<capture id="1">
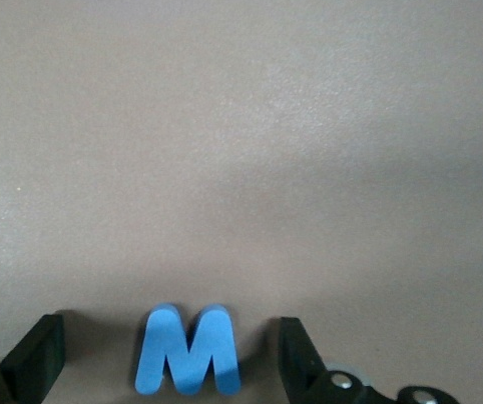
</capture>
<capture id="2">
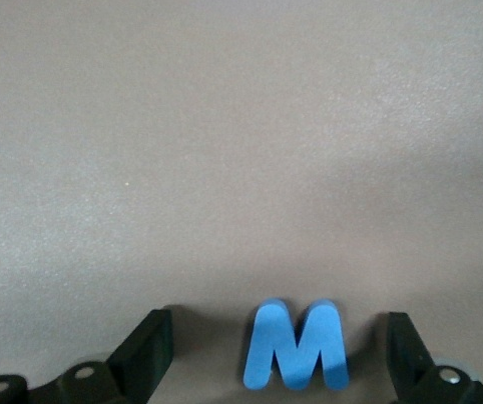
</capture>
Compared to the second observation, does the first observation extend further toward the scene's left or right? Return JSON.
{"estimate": "right"}
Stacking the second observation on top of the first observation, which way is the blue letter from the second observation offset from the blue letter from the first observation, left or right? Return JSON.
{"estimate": "right"}
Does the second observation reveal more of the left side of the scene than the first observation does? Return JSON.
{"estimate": "yes"}
